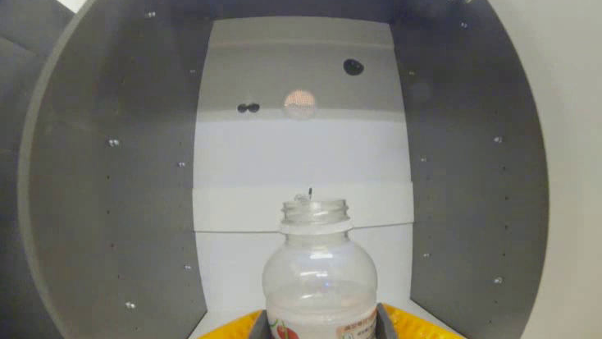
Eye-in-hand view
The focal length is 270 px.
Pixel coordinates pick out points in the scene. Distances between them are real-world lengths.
Query: How far are the point at <290, 94> and the point at <436, 117> from each other?
Result: ~24.4 cm
Query: Depth reading at the open cabinet located at <117, 143>?
Result: ~19.5 cm
Query: How far does the point at <138, 153> sit from the open cabinet located at <117, 143>?
Result: ~3.9 cm
Query: Guess how far the point at <290, 94> is from the lens.
Result: ~43.6 cm
Query: What depth would a depth sensor at the camera report for the point at <194, 308>?
Result: ~32.9 cm
Query: Is the gap between the camera and the point at <138, 153> smaller than 14 cm? (yes/no)
Result: no
